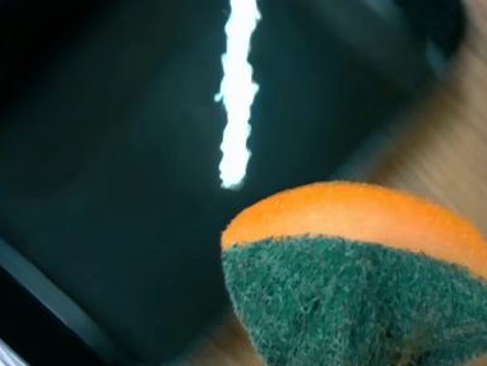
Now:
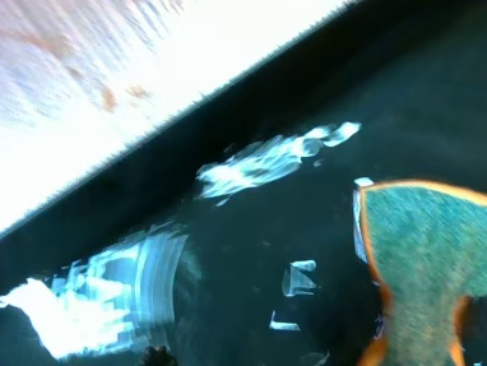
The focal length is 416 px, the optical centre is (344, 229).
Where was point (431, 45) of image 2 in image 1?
out of view
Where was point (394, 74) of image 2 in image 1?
out of view
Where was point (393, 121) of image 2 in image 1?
out of view
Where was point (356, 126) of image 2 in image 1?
out of view
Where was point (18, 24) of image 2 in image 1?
out of view
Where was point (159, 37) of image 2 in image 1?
out of view
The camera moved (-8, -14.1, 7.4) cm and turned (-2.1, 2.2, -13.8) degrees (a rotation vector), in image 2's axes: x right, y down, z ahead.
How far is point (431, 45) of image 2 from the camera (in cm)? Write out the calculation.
In image 1: out of view, so can't triangulate
Estimated depth: about 15.3 cm
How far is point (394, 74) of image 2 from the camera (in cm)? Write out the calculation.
In image 1: out of view, so can't triangulate
Estimated depth: about 15.3 cm
